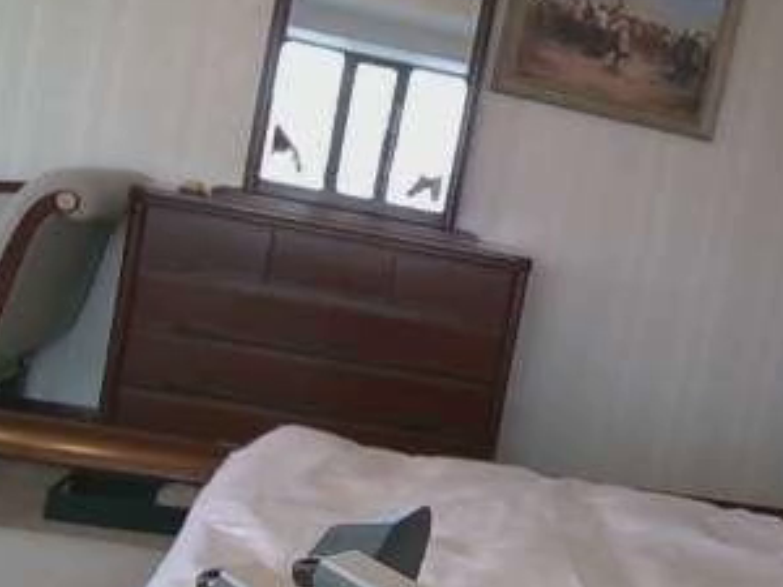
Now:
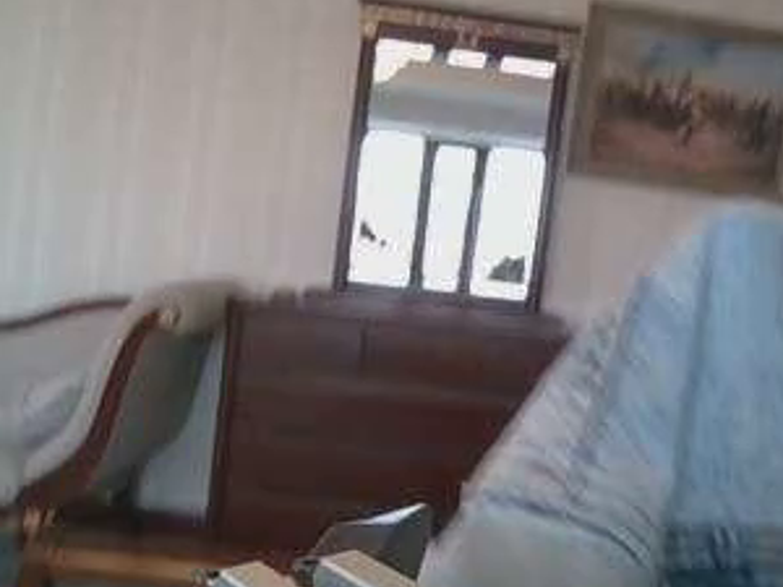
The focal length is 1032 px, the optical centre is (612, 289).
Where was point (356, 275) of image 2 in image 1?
[267, 177]
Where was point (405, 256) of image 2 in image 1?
[319, 166]
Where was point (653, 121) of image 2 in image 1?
[582, 44]
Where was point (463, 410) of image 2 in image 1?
[373, 321]
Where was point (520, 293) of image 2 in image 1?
[436, 208]
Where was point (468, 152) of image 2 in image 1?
[388, 68]
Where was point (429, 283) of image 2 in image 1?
[343, 191]
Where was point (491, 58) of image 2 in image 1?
out of view
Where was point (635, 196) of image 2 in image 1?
[557, 120]
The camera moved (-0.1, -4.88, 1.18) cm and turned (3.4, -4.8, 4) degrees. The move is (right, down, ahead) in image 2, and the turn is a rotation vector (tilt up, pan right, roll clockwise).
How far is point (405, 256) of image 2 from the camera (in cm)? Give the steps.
Same point in image 1: (319, 166)
Lens distortion: small
Without the rotation = (319, 166) rotated by (-3.4, 4.8, -4) degrees = (406, 247)
Shift in y = 247 - 256 = -9 px, too small to triangulate
Estimated depth ≈ 349.8 cm
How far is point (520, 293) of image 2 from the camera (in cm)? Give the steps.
Same point in image 1: (436, 208)
Lens distortion: small
Without the rotation = (436, 208) rotated by (-3.4, 4.8, -4) degrees = (521, 279)
Shift in y = 279 - 293 = -14 px
Pixels from centre = 279 - 289 = -10 px
Depth = (focal length × move down - pixels from centre × move ahead) / shift = (1032 × (-4.88) - (-10) × 1.18) / (-14) = (-5036.16 - (-11.8)) / (-14) = -5024.36 / (-14) = 358.9 cm
